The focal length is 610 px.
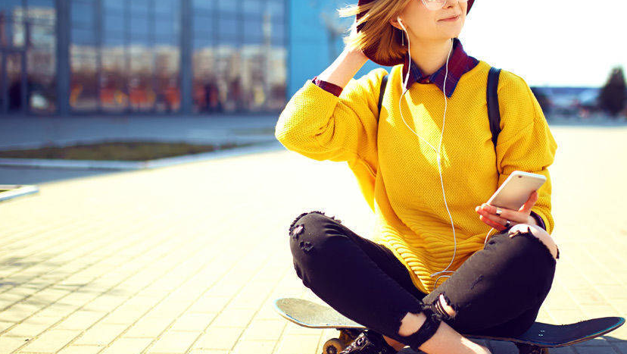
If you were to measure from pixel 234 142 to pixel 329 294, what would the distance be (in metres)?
12.8

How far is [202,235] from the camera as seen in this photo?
5.24 m

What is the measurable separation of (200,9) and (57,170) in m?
21.3

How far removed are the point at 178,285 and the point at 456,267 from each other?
6.57 ft

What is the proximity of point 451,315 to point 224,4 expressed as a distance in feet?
96.3

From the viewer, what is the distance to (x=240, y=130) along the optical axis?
2012cm

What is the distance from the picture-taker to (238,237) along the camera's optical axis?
17.0 feet

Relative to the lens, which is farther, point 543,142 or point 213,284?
point 213,284

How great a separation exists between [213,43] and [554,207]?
83.2 ft

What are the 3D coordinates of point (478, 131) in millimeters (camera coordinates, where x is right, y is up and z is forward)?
(659, 181, 2373)

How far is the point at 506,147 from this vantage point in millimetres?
2351

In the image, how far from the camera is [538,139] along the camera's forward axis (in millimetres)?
2338

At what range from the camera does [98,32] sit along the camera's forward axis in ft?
87.0

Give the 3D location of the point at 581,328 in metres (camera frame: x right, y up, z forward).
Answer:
(1.07, -0.61, 2.39)

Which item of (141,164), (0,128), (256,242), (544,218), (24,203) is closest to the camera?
(544,218)

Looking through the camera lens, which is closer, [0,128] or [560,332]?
[560,332]

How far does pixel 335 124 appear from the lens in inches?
100

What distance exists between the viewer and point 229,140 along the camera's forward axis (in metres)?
15.2

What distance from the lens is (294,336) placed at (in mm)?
3028

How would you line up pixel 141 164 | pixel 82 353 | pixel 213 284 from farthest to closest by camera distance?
pixel 141 164 → pixel 213 284 → pixel 82 353

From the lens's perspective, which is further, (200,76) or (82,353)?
(200,76)

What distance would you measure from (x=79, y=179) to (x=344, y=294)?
7.14m

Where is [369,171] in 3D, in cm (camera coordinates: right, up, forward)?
(26, 2, 279)
